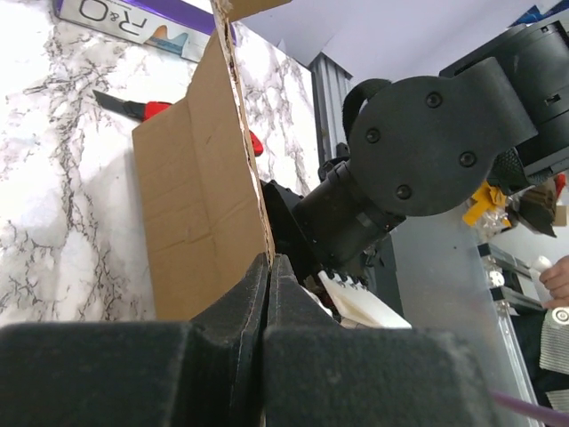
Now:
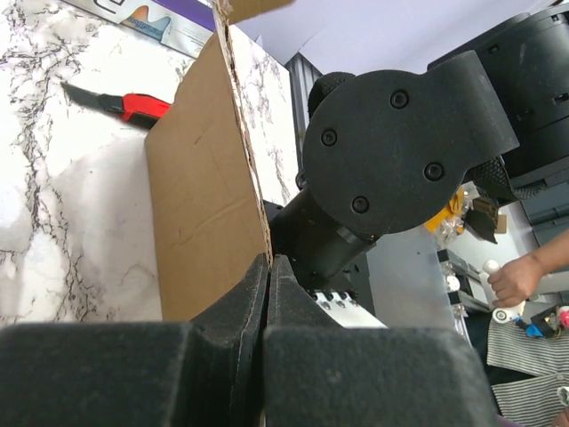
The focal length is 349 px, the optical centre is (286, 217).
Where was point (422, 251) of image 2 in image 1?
[460, 245]
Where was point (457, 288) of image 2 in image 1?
[501, 284]
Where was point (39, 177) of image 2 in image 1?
[73, 184]
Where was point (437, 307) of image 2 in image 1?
[477, 303]
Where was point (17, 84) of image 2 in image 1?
[55, 106]
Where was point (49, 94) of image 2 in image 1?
[81, 112]
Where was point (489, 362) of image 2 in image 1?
[542, 365]
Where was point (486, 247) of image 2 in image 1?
[544, 241]
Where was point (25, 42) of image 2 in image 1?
[62, 69]
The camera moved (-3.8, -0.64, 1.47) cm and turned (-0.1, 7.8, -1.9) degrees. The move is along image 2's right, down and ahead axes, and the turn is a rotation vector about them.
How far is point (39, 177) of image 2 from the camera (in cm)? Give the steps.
Match in image 1: (73, 184)
Lens distortion: small
Corrected for the turn = (73, 184) rotated by (0.1, -7.8, 1.9) degrees = (3, 171)
Disparity in x = 3 - 39 = -36 px
Pixels from centre = 3 - 286 = -283 px
Depth = (focal length · move right - pixels from centre · move ahead) / disparity = (349 · (-3.8) - (-283) · 1.47) / (-36) = (-1326.2 - (-416.01)) / (-36) = -910.19 / (-36) = 25.3 cm
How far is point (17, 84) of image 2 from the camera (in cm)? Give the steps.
Match in image 1: (55, 106)
Lens distortion: small
Corrected for the turn = (55, 106) rotated by (0.1, -7.8, 1.9) degrees = (-16, 84)
Disparity in x = -16 - 17 = -33 px
Pixels from centre = -16 - 286 = -302 px
Depth = (focal length · move right - pixels from centre · move ahead) / disparity = (349 · (-3.8) - (-302) · 1.47) / (-33) = (-1326.2 - (-443.94)) / (-33) = -882.26 / (-33) = 26.7 cm
